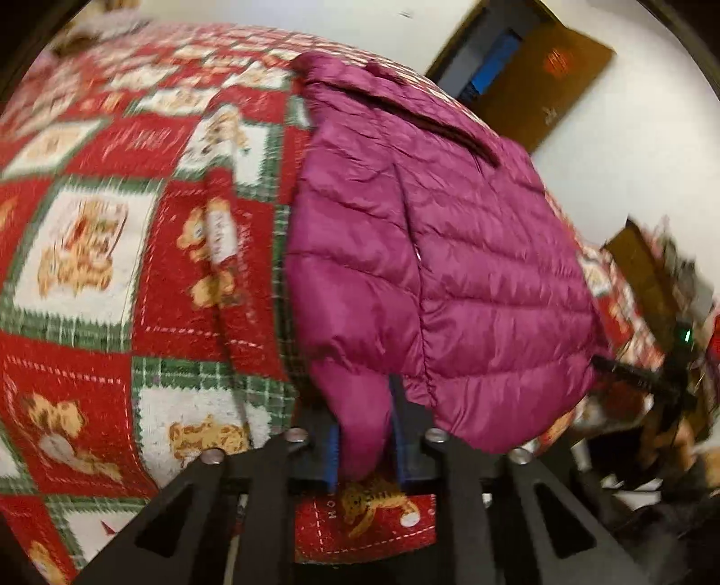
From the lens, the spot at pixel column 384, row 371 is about 112 millimetres away.
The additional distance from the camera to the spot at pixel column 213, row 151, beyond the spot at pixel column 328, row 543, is 41 millimetres.
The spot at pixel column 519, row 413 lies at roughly 144 millimetres from the camera.
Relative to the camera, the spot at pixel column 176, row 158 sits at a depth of 122 millimetres.
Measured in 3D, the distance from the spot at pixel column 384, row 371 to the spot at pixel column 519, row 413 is 101 millimetres.
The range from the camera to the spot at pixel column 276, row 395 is 98 millimetres.
